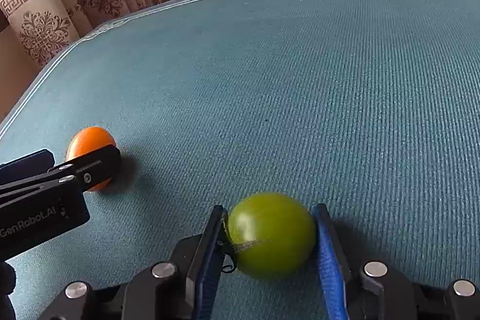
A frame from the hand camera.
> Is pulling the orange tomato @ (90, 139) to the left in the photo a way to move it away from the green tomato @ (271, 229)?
yes
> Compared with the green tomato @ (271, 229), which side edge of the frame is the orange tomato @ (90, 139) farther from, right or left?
right
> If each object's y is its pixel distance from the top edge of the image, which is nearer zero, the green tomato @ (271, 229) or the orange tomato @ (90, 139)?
the orange tomato
